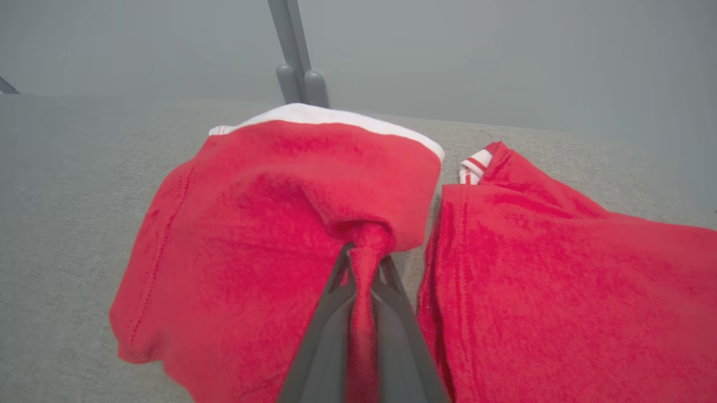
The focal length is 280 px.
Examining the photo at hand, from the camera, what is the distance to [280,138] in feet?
0.47

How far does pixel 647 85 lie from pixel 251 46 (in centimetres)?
68.4

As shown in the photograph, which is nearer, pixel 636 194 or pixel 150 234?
pixel 150 234

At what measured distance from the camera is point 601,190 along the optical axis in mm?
217

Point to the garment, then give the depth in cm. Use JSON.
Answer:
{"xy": [268, 235], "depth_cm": 12.4}

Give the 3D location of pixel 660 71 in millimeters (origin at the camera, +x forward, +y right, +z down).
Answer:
(381, 450, -227)

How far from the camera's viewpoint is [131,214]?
0.21m

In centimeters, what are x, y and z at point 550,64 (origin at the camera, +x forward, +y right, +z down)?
(42.0, 30.2, -25.0)

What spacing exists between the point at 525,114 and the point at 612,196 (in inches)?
13.93

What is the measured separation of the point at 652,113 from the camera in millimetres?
433

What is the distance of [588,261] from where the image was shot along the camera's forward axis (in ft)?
0.48

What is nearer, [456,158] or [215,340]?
[215,340]

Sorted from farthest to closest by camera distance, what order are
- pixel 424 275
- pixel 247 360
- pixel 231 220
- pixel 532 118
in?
pixel 532 118 → pixel 424 275 → pixel 231 220 → pixel 247 360

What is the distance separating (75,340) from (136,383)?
53 millimetres

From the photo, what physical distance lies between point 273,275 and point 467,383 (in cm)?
9.6

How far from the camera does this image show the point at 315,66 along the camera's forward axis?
1.741ft

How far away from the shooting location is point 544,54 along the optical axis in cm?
41.1

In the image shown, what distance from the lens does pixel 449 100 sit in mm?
517
